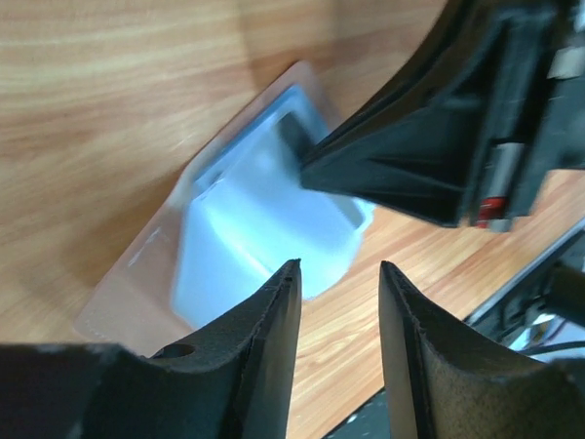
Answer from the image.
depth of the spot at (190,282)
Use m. 0.213 meters
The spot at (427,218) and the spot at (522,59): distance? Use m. 0.084 meters
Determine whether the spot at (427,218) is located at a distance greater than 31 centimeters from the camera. No
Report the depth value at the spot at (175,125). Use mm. 191 millimeters
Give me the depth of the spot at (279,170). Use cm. 21.3 centimeters
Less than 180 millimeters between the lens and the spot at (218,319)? Yes
